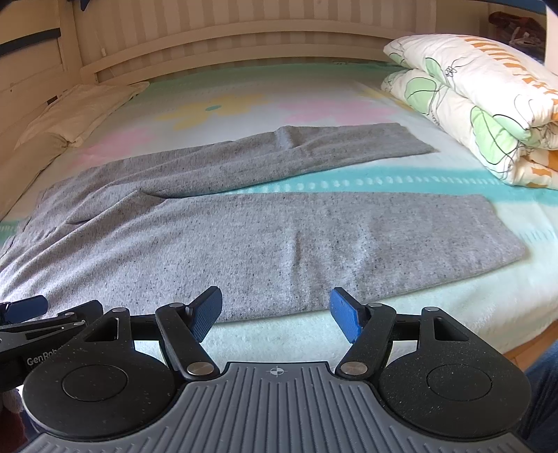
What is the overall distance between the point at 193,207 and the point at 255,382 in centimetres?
25.5

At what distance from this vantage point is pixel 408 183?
30.2 cm

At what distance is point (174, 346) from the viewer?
0.227ft

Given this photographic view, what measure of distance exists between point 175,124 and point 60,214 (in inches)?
13.35

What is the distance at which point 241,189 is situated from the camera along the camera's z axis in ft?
1.023

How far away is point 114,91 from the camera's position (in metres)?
0.893

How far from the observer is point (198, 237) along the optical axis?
0.801 feet

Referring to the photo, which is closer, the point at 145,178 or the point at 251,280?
the point at 251,280

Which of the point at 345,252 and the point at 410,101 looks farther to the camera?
the point at 410,101

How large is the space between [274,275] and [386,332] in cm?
13.6

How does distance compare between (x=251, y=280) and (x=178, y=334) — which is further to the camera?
(x=251, y=280)

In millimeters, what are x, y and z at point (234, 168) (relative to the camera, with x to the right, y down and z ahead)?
(-63, -102, 336)

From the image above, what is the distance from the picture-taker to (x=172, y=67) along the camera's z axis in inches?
36.17

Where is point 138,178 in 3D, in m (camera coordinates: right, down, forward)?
(-0.224, -0.101, 0.355)

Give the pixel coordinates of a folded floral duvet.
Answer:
(481,101)

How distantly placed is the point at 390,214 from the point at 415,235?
0.119ft

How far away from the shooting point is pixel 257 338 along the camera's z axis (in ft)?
0.561

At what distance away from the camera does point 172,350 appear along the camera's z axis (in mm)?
67
